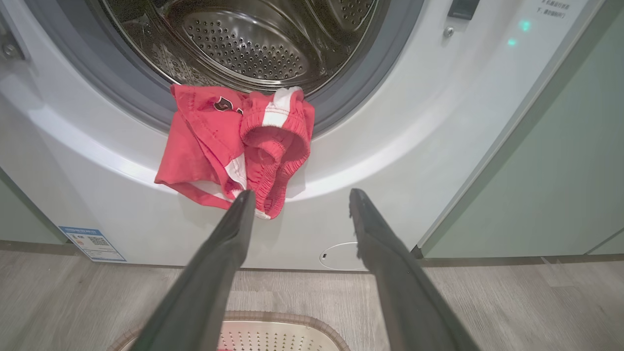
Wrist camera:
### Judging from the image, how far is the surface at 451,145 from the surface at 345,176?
0.13 meters

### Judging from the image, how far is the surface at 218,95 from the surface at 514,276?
0.74 meters

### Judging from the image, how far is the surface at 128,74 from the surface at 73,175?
0.16 meters

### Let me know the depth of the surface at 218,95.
0.25 meters

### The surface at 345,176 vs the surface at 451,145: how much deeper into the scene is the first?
0.04 meters

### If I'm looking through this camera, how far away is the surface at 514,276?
0.57 meters

